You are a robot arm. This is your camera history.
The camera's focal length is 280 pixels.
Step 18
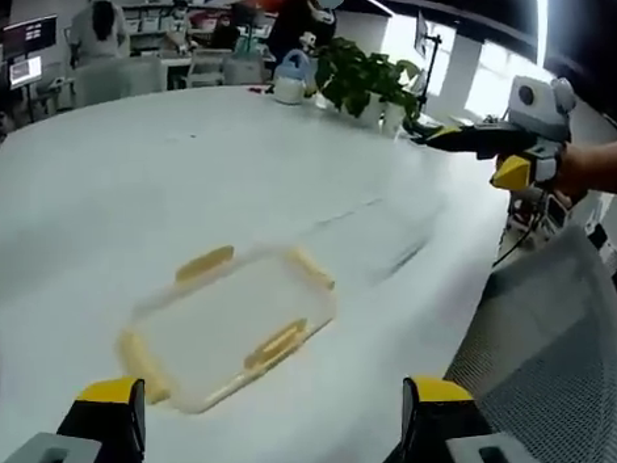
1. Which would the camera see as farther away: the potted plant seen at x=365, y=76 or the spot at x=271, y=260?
potted plant seen at x=365, y=76
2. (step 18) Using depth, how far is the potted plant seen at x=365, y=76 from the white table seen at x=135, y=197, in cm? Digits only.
71.3
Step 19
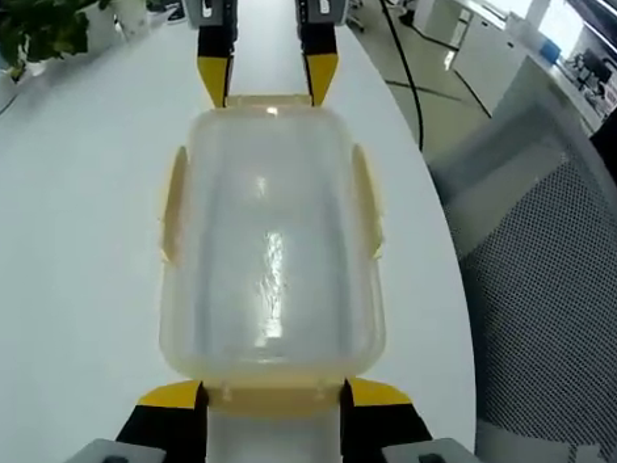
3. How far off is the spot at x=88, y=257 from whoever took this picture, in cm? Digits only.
19.1
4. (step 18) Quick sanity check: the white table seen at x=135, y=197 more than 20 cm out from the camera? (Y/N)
Y
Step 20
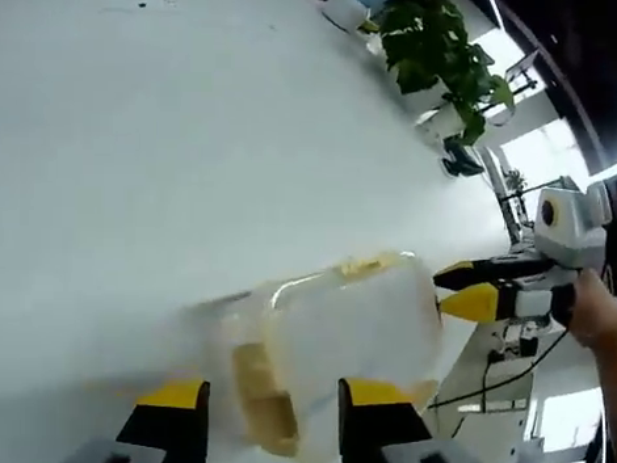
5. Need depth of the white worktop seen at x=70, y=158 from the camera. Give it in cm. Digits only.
13.3
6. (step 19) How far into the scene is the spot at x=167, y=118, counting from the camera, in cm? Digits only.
27.8
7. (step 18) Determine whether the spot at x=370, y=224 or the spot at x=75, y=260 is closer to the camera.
spot at x=75, y=260
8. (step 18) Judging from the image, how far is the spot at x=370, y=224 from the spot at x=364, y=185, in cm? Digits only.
12.6
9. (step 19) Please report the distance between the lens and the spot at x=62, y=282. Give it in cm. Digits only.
17.5
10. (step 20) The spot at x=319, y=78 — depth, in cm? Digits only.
38.0
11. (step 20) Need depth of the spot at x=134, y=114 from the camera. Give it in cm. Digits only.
17.5
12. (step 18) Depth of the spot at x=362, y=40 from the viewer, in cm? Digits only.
501.2
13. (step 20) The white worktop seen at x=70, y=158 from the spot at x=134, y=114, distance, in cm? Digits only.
6.4
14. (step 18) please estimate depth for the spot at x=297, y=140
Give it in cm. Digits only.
61.8
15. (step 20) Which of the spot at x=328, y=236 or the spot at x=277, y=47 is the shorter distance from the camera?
spot at x=328, y=236
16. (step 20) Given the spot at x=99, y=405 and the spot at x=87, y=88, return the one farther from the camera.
spot at x=87, y=88
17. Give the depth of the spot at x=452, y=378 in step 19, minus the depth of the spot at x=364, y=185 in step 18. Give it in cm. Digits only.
-30.8
